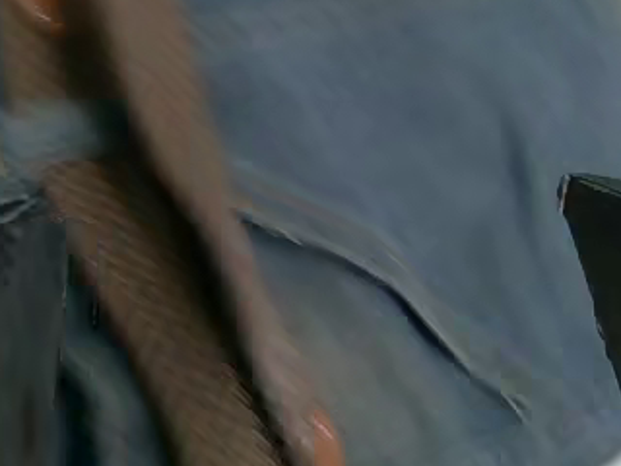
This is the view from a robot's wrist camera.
Could you estimate how far the point at x=404, y=187 is from the camera, in cm? 23.2
Could you estimate how far the point at x=464, y=319 is from the camera, in cm? 23.0
Could you estimate how far the point at x=486, y=282 is from the camera, in cm? 24.0
